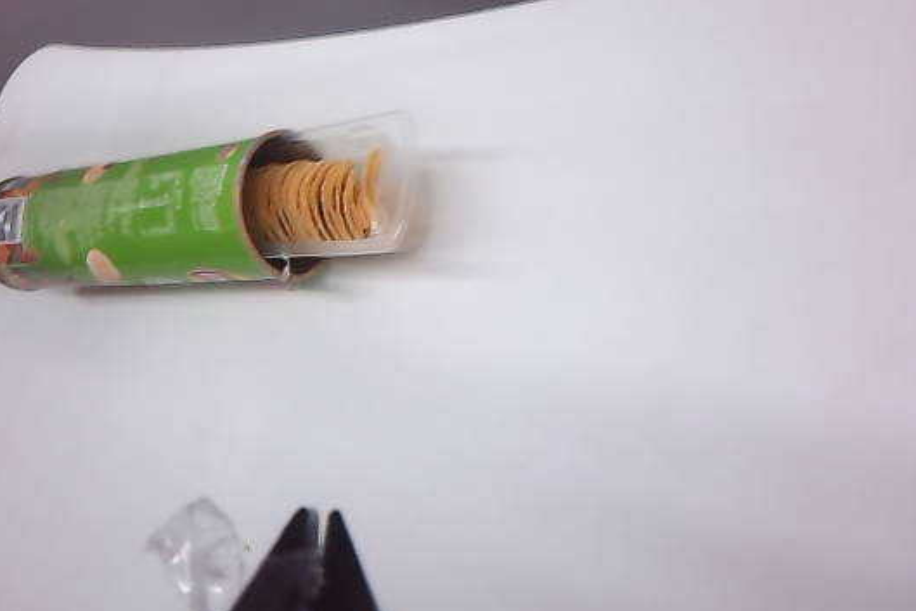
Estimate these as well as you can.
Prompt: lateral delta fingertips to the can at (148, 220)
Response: 11.0 cm to the left.

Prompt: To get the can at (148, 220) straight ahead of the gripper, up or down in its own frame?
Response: Down.

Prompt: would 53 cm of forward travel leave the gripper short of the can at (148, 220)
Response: No.

